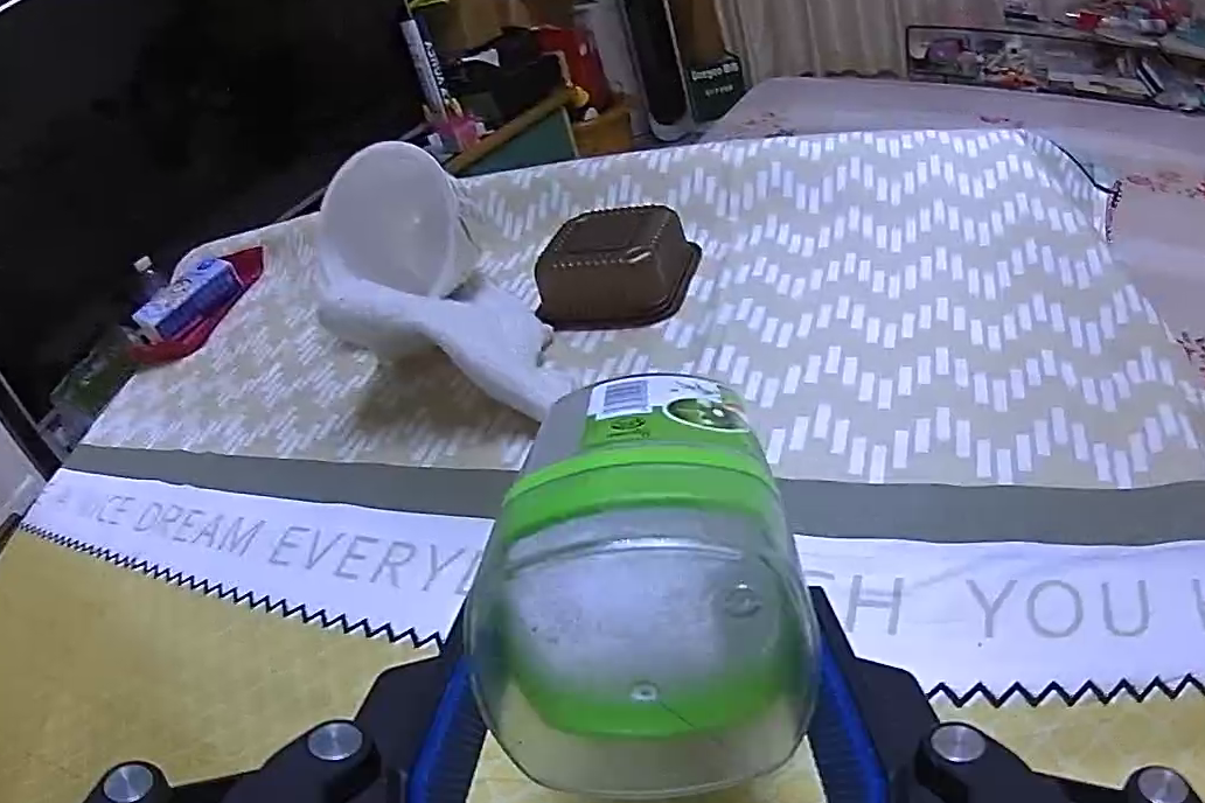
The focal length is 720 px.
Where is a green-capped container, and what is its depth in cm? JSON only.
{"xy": [640, 615], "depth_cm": 8.7}
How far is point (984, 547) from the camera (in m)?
0.190
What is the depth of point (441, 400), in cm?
30.2
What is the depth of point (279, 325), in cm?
40.0
